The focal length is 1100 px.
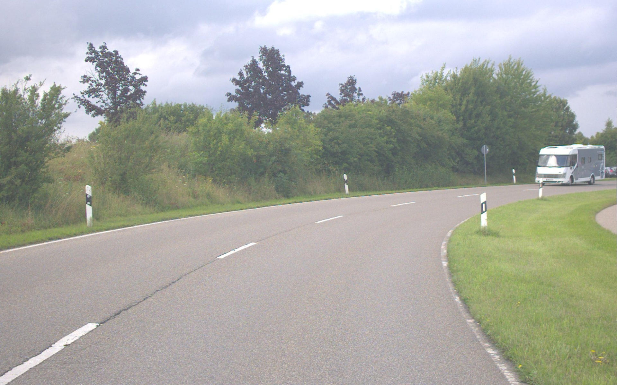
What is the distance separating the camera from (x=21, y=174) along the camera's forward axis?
28.4m

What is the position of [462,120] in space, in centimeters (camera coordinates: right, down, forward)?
(1068, -466, 7522)

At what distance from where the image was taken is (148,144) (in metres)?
36.3

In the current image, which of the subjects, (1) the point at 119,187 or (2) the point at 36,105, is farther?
(1) the point at 119,187

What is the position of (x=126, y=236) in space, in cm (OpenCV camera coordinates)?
(-376, 100, 2305)

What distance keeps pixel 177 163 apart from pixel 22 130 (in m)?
14.4

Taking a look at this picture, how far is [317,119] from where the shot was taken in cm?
6008

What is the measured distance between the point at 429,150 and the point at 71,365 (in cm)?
6438

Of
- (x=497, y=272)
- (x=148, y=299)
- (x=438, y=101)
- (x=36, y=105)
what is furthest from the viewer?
(x=438, y=101)

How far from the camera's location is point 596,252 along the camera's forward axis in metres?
20.4

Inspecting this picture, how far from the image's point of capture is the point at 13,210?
27669 mm

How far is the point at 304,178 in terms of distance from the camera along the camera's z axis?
51308mm

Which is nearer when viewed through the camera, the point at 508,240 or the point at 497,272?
the point at 497,272

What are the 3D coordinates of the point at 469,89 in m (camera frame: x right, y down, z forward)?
(11.71, -7.13, 79.14)

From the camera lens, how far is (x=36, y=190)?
29.5 metres

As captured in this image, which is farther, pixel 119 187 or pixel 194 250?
pixel 119 187

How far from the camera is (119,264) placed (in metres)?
16.9

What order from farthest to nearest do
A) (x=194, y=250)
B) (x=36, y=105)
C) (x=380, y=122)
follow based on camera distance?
(x=380, y=122) → (x=36, y=105) → (x=194, y=250)

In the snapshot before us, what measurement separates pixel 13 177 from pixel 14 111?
7.11 ft

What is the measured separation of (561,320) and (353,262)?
23.8ft

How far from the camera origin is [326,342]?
9700mm

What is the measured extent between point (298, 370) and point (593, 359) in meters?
2.33

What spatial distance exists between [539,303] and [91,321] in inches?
195
